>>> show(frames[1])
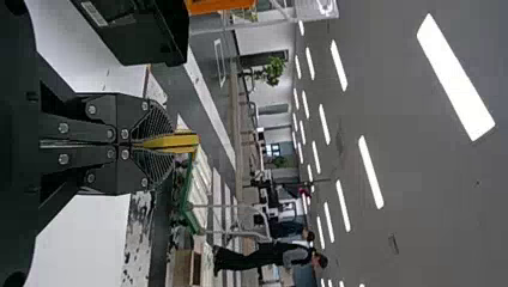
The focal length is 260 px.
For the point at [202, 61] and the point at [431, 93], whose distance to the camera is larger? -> Of the pair the point at [202, 61] and the point at [431, 93], the one farther out is the point at [202, 61].
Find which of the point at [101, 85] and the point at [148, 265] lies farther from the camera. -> Of the point at [101, 85] and the point at [148, 265], the one farther from the camera is the point at [148, 265].
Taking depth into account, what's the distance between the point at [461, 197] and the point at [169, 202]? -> The vector from the point at [461, 197] to the point at [169, 202] has a length of 2.74 metres.
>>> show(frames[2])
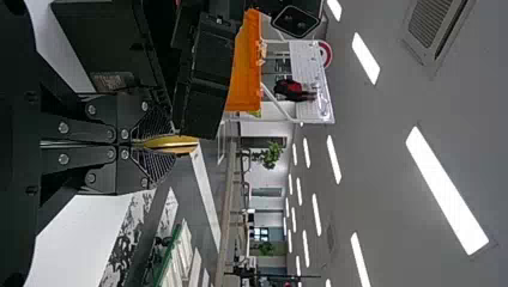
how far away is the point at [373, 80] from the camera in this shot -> The estimated depth of the point at [373, 80] from the camera is 3.95 metres.
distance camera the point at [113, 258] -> From the lens, the point at [113, 258] is about 1.88 metres away.
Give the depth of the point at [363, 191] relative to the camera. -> From the viewpoint of this photo, the point at [363, 191] is 4.29 metres away.
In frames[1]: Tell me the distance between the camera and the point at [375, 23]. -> Judging by eye, the point at [375, 23] is 3.81 metres from the camera.
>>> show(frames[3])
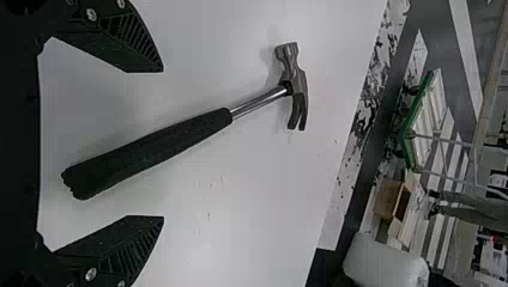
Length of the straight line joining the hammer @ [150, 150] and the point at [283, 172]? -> Measured point to point, the hammer @ [150, 150] and the point at [283, 172] are 0.18 metres apart.
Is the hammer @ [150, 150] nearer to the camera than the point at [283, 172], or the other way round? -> From the camera's viewpoint, the closer of the point at [283, 172] and the hammer @ [150, 150] is the hammer @ [150, 150].
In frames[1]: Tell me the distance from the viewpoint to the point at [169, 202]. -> Measured from the camera, the point at [169, 202] is 2.59 metres away.
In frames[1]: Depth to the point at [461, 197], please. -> Judging by eye, the point at [461, 197] is 2.33 metres from the camera.
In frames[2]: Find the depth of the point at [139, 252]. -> In camera coordinates, the point at [139, 252] has a depth of 2.30 metres.
